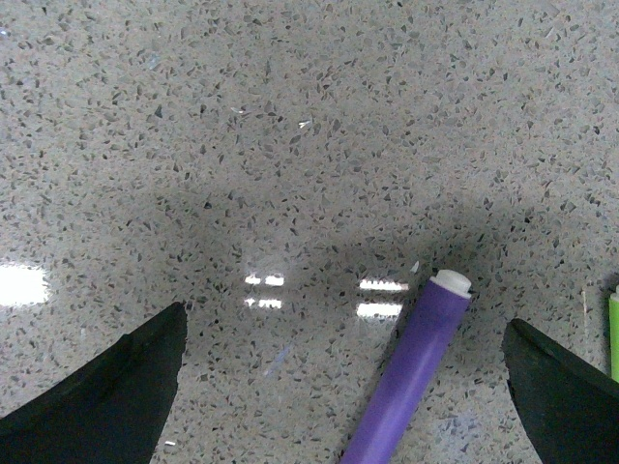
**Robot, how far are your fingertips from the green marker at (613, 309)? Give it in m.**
0.106

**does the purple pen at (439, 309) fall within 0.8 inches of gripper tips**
no

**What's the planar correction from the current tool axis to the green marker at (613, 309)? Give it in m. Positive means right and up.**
(0.100, -0.022)

